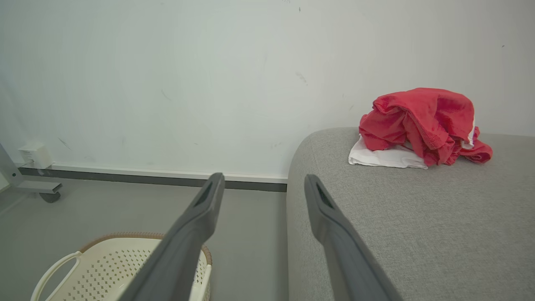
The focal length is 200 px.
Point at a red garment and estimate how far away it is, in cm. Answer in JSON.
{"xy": [418, 121], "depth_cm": 27.3}
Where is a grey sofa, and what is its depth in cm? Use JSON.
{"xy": [418, 225], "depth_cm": 23.3}
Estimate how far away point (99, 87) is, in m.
0.644
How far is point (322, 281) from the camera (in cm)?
23.4
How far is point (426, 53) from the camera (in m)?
0.518
